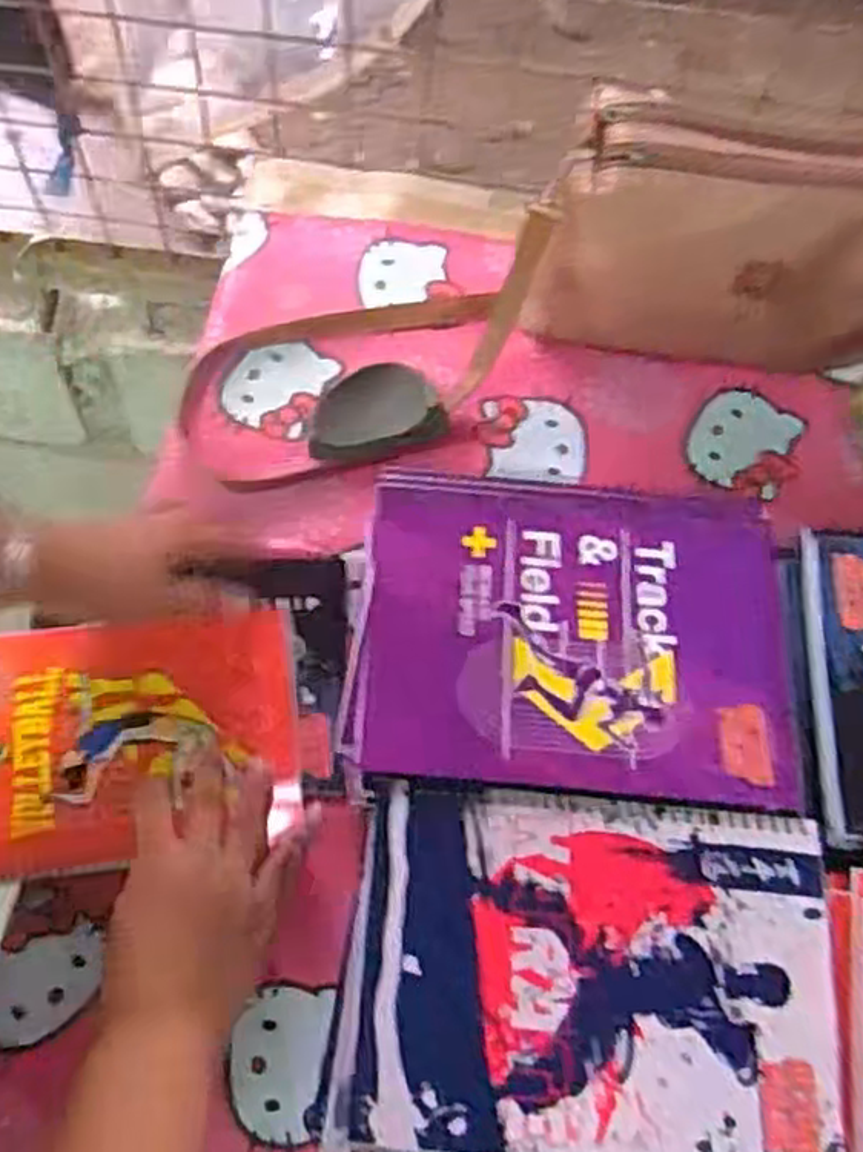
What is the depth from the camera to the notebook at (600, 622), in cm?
49.2
